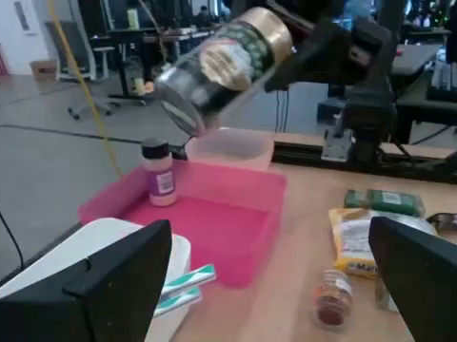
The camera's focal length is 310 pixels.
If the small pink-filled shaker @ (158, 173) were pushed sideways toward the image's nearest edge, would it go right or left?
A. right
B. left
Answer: B
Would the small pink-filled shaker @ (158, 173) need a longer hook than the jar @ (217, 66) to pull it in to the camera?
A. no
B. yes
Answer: B
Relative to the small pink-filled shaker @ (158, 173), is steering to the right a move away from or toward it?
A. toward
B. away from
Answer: B
